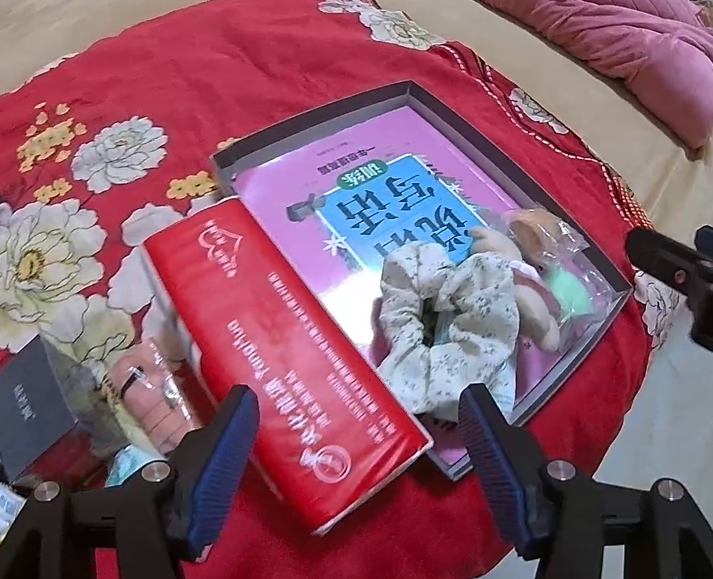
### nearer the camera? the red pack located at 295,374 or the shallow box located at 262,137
the red pack

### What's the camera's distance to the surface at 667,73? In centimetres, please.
around 39.9 centimeters

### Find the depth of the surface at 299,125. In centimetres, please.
around 33.7 centimeters

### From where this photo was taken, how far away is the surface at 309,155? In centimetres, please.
around 34.0 centimeters

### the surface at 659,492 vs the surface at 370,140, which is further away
the surface at 370,140

